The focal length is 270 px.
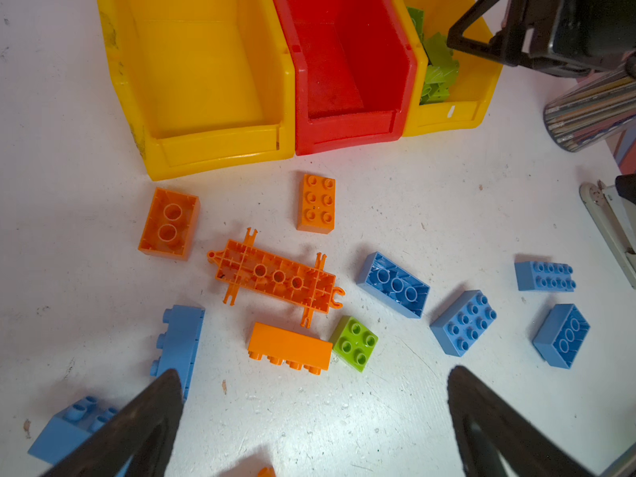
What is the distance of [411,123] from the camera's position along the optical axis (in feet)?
0.920

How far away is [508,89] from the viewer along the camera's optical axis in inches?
16.23

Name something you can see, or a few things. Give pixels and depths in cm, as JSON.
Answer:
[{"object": "long orange assembly", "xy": [276, 278], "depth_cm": 22.8}, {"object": "red bin", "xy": [344, 128], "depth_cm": 25.3}]

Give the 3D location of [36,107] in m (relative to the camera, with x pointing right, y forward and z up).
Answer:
(-0.232, 0.213, 0.101)

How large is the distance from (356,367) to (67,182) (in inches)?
10.80

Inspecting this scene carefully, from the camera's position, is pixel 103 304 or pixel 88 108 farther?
pixel 88 108

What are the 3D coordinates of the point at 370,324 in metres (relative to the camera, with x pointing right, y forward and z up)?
(0.050, 0.261, -0.078)

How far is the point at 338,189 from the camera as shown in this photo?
283mm

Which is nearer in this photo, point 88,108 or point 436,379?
point 88,108

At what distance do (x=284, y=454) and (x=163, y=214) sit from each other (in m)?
0.204

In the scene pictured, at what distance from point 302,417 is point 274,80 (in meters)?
0.263

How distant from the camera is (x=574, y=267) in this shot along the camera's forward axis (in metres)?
0.367

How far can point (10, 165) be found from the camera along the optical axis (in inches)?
7.83

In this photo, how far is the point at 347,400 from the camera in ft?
0.784

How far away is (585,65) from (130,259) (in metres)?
0.372

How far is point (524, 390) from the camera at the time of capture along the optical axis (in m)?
0.299

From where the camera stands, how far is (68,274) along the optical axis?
196mm

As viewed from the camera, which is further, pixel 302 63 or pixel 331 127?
pixel 331 127
